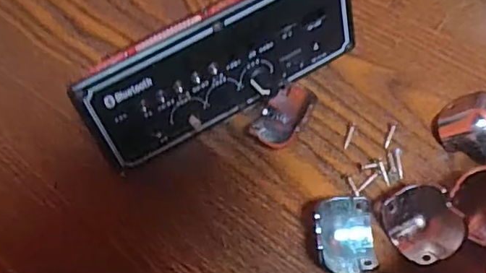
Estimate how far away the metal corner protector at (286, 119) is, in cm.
30.1
